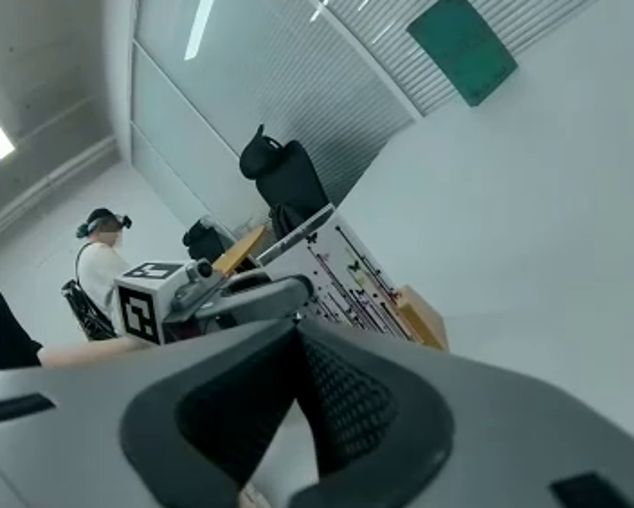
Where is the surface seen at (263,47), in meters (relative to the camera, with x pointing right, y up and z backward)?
(-0.237, 0.914, -0.971)

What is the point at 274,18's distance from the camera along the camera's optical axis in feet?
2.74

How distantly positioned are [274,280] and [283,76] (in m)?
1.15

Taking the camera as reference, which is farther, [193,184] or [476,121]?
[193,184]

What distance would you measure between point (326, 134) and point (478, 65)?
0.78 meters

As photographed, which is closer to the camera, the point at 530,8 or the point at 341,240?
the point at 341,240

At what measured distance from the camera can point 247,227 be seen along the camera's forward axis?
2375 mm

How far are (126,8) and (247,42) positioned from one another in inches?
46.41

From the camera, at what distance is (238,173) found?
6.012 feet

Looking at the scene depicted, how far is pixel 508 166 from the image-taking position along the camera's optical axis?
328 millimetres

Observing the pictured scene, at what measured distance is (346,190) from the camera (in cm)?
138.4

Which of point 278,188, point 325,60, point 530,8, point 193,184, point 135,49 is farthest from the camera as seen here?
point 193,184

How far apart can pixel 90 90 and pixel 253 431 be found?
162.88 inches

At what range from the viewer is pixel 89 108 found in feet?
8.43

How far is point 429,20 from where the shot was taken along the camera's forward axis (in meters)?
0.46

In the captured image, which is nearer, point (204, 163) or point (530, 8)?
point (530, 8)

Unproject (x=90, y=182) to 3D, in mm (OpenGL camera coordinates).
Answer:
(-3127, 834, -2962)

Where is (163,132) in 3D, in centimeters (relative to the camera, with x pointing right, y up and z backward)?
(-140.0, 104.6, -205.0)

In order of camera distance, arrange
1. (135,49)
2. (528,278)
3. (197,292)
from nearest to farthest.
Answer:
(528,278) → (197,292) → (135,49)

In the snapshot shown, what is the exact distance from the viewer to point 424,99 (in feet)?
2.68

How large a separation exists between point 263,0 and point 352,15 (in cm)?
41.7

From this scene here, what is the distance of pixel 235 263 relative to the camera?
157.1 centimetres

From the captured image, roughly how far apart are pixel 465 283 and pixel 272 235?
189.6 cm
